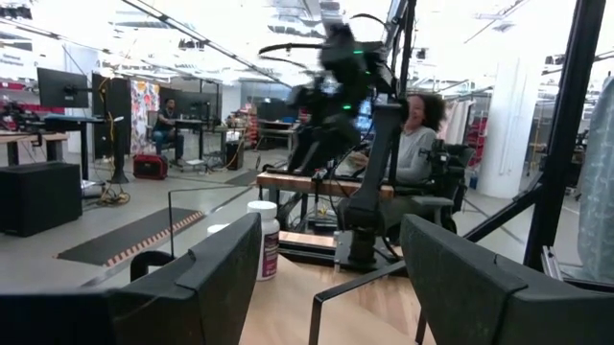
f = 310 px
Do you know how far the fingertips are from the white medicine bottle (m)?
0.438 m
